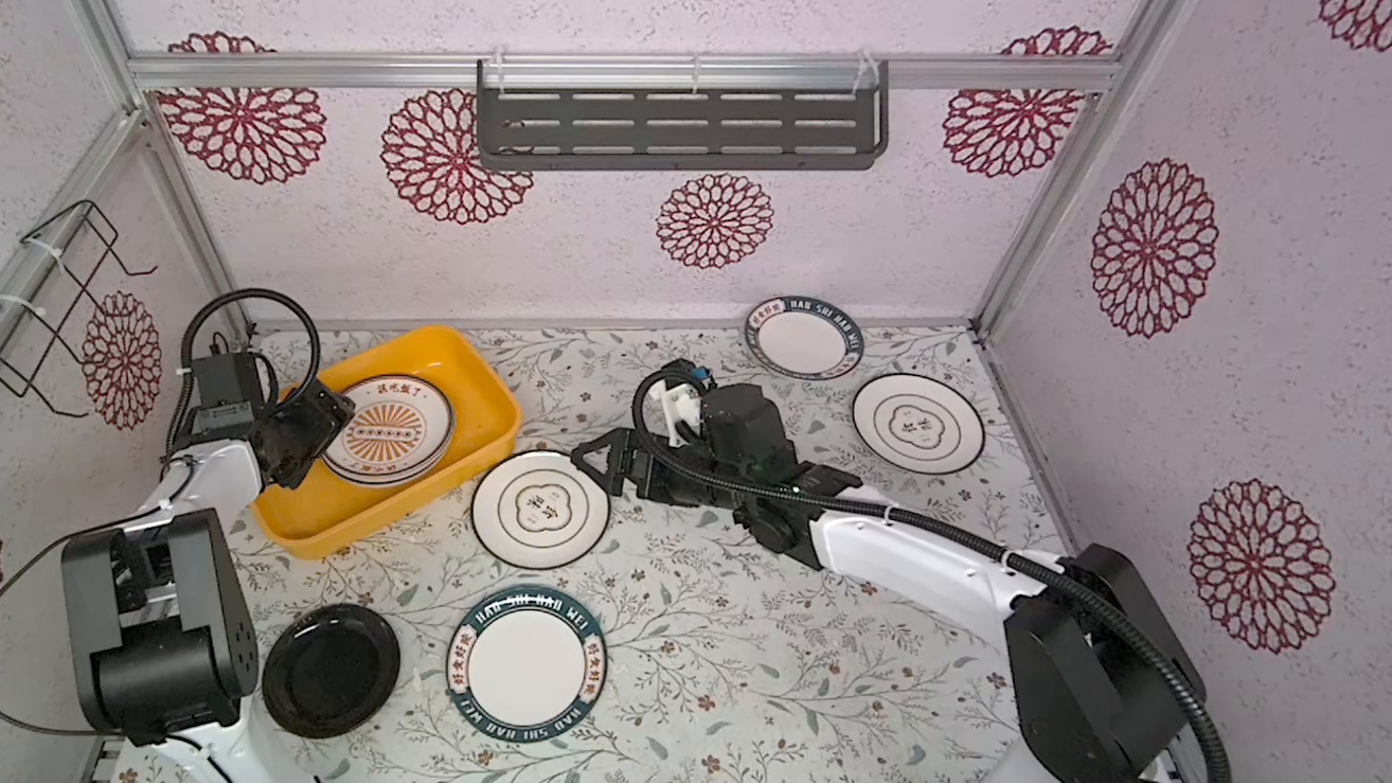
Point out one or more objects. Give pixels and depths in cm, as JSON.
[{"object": "large green-rim lettered plate", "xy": [527, 664], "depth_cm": 89.5}, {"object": "small green-rim lettered plate", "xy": [810, 339], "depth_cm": 121.8}, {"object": "black plate", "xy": [343, 659], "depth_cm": 87.7}]
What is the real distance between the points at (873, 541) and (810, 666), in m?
0.368
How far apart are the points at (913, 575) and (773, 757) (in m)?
0.373
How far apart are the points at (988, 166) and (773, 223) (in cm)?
29.5
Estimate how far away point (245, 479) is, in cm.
68.6
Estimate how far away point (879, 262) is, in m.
1.214
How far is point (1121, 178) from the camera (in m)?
0.989
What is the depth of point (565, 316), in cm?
128.3
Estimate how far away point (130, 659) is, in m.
0.490
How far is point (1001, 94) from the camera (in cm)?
100.3
